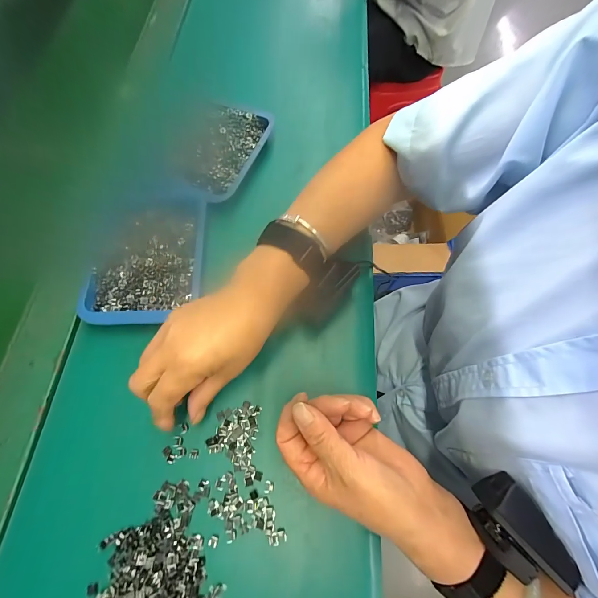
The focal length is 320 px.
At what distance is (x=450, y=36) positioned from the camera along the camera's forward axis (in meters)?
0.831

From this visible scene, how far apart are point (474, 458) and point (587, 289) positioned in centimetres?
15.4

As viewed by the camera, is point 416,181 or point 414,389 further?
point 414,389

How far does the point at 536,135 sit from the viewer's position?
0.674 ft

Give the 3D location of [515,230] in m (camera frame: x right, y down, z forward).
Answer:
(0.153, -0.048, 0.223)

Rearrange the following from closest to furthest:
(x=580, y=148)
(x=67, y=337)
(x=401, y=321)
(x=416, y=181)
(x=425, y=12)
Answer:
(x=580, y=148) → (x=416, y=181) → (x=67, y=337) → (x=401, y=321) → (x=425, y=12)

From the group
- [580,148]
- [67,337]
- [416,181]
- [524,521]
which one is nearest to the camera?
[580,148]

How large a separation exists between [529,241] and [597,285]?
0.052m

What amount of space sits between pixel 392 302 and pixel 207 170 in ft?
1.108

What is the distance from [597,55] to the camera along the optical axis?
0.552 feet

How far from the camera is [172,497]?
26.3cm

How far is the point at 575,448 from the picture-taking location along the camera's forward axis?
17.4 centimetres

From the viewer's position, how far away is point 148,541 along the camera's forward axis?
249 millimetres

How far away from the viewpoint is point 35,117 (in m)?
0.716

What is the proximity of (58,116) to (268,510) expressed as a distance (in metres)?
0.921

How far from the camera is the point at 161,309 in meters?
0.311

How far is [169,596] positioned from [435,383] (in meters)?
0.283

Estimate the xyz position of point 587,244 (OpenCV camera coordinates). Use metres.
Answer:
(0.167, -0.031, 0.183)

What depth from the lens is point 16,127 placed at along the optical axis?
0.718 m

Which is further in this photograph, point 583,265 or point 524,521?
point 524,521

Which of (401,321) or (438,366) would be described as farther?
(401,321)

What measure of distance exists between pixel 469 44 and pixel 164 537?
4.008ft

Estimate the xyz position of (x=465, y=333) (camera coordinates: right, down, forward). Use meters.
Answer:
(0.142, 0.030, 0.270)
